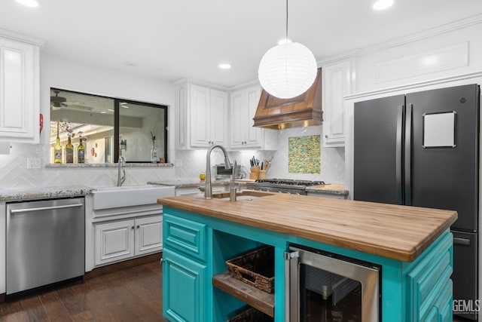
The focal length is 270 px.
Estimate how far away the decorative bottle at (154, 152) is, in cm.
423.8
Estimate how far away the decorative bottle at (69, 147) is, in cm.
346.9
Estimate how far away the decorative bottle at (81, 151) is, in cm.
354.9
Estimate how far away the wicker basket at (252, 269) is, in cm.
168.9
